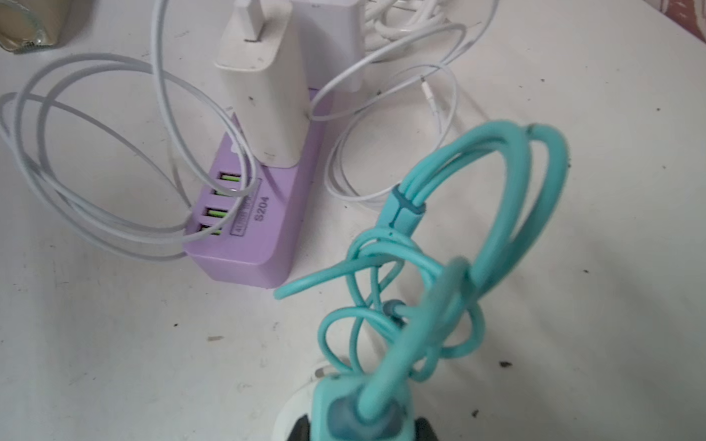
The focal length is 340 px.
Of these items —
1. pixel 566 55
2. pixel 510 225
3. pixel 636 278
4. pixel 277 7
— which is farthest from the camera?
pixel 566 55

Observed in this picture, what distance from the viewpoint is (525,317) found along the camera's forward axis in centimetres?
17.6

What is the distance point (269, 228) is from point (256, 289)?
0.039 metres

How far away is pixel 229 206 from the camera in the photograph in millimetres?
179

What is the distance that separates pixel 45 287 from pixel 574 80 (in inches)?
14.80

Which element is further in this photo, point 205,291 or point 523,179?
point 205,291

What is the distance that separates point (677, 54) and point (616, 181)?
144mm

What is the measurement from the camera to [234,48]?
147 millimetres

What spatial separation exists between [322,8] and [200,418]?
0.197 metres

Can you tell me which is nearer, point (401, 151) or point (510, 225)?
point (510, 225)

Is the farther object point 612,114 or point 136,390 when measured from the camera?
point 612,114

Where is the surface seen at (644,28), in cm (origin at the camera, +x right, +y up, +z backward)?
(24.4, 14.9, -28.5)

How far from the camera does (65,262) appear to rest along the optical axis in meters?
0.202

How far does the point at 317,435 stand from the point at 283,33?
0.471 feet

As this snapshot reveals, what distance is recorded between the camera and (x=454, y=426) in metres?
0.153

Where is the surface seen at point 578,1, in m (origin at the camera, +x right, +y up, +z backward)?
(0.199, 0.179, -0.304)

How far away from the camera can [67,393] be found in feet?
0.549

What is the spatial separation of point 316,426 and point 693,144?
0.299 metres

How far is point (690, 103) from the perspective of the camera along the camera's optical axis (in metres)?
0.244

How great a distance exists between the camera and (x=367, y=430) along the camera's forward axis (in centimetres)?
7.3

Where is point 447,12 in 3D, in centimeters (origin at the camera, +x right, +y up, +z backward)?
(8.2, 16.8, -30.3)

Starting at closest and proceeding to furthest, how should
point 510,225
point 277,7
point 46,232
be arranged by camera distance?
point 510,225 < point 277,7 < point 46,232

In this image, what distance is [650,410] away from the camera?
0.153 meters
